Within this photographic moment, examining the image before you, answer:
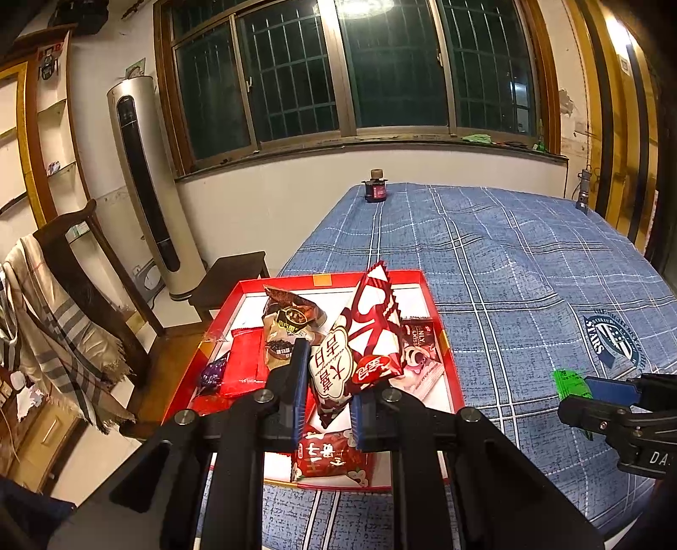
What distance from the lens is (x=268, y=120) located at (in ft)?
5.145

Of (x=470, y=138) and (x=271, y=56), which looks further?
(x=271, y=56)

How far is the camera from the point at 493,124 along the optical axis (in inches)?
45.43

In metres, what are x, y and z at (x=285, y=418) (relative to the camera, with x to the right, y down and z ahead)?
(-0.012, 0.043, 0.071)

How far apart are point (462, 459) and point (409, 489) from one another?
18mm

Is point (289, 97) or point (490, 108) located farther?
point (289, 97)

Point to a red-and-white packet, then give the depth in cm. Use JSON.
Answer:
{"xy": [360, 339], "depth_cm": 8.2}

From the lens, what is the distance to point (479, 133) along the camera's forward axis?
45.92 inches

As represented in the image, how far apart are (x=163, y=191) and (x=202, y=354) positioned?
171.9cm

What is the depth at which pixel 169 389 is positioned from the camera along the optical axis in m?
0.559

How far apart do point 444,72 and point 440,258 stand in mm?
1357

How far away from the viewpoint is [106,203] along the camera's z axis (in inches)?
53.72

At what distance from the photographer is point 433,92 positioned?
1.139m

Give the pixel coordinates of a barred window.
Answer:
(351, 68)

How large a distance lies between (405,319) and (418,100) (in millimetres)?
1496

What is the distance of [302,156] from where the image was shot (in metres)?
1.455

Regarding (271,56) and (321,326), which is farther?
(271,56)

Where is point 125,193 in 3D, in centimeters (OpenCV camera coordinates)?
(-153.6, -65.2, 149.5)

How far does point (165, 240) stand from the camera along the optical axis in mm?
1590
